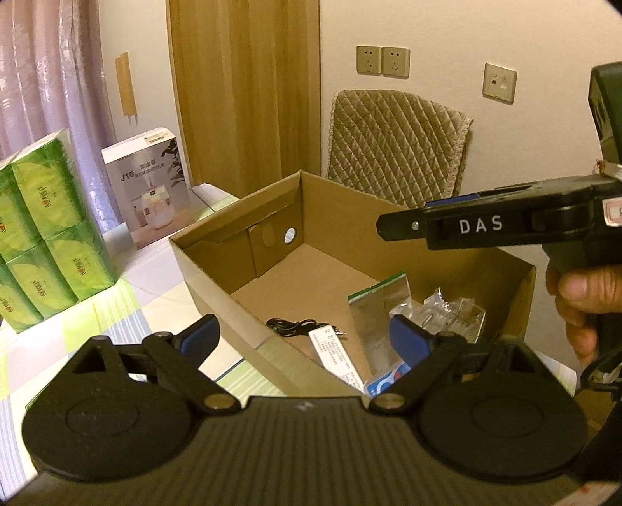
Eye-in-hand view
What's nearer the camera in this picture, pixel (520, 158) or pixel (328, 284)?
pixel (328, 284)
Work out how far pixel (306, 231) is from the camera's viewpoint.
44.7 cm
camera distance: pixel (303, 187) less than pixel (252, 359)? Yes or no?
no
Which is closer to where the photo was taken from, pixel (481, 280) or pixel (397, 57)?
pixel (481, 280)
